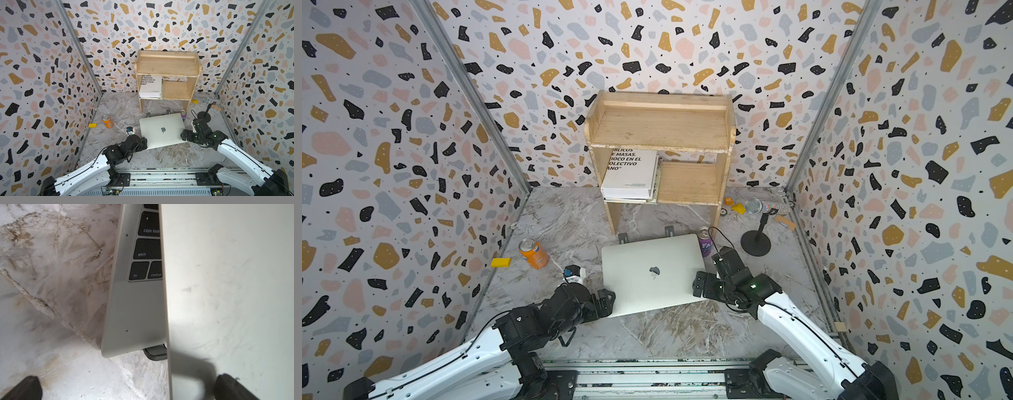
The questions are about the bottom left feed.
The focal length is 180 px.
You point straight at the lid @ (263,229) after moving 8.7 centimeters to the right and 6.6 centimeters up.
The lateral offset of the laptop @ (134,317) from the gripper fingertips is 0.5 centimeters to the right.
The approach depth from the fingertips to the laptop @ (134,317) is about 8.6 centimeters.
